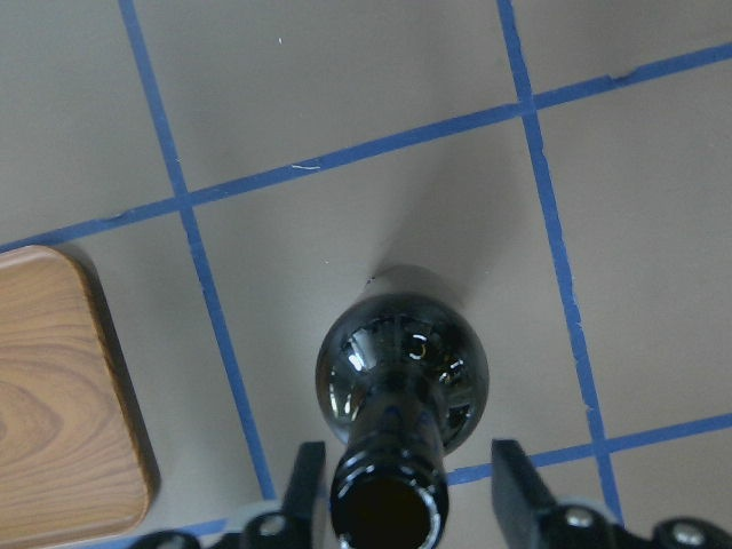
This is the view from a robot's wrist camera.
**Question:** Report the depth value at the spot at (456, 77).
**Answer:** The range from the camera to the spot at (456, 77) is 13.7 inches.

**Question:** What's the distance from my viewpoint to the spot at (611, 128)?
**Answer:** The range from the camera to the spot at (611, 128) is 13.6 inches.

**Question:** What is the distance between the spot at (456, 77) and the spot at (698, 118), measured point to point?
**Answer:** Between the spot at (456, 77) and the spot at (698, 118), the distance is 6.2 inches.

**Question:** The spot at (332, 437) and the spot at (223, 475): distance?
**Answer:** The vector from the spot at (332, 437) to the spot at (223, 475) has a length of 3.5 inches.

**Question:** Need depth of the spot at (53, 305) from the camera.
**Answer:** The distance between the lens and the spot at (53, 305) is 15.3 inches.

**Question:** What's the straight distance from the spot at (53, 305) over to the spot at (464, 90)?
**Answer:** The estimated distance from the spot at (464, 90) to the spot at (53, 305) is 13.0 inches.

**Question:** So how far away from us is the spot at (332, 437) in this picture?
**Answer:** The depth of the spot at (332, 437) is 15.2 inches.

